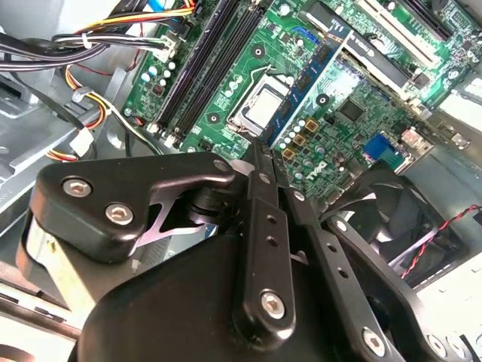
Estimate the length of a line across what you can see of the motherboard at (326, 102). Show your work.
Actual size ≈ 30.0 cm
Opposite edges: (126, 102), (440, 102)
Size in the image = 440 - 126 = 314 px
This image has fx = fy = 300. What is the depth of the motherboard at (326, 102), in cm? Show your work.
Distance from the camera = focal length * actual size / size in the image = 300 * 30.0 / 314 = 28.7 cm
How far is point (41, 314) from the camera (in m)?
0.22
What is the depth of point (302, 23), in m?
0.25
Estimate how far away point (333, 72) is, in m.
0.27
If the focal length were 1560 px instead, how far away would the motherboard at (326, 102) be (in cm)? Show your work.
Distance from the camera = focal length * actual size / size in the image = 1560 * 30.0 / 314 = 149.0 cm
